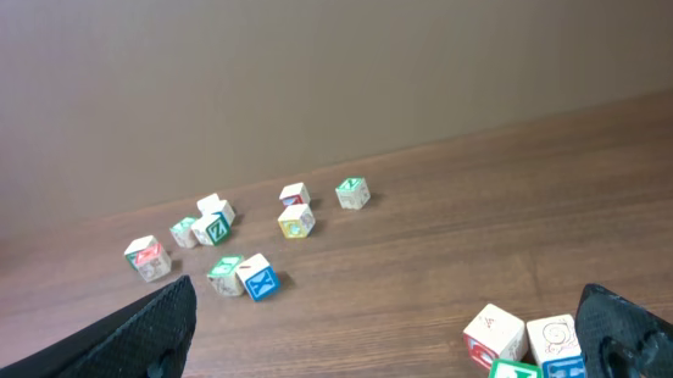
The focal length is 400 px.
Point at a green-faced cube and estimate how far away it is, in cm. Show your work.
Pixel: (354, 194)
Opposite edges: (348, 178), (358, 209)
Apparent size = sqrt((358 - 348)^2 + (209 - 178)^2) = 33 px
Actual size: about 4.3 cm
Depth = focal length * actual size / apparent size = 400 * 4.3 / 33 = 52.1 cm
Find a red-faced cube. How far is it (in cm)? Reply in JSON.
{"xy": [494, 333], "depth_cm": 26.0}
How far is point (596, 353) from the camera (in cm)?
8.6
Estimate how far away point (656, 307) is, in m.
0.277
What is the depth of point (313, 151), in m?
0.641
